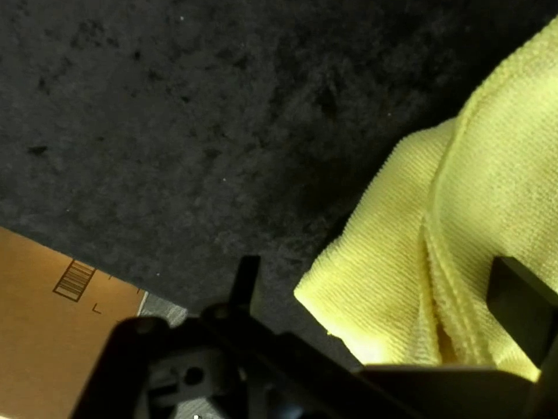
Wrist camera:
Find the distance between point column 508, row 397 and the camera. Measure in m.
0.084 m.

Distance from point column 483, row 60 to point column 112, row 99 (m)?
0.146 m.

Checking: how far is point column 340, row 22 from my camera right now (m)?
0.152 m.

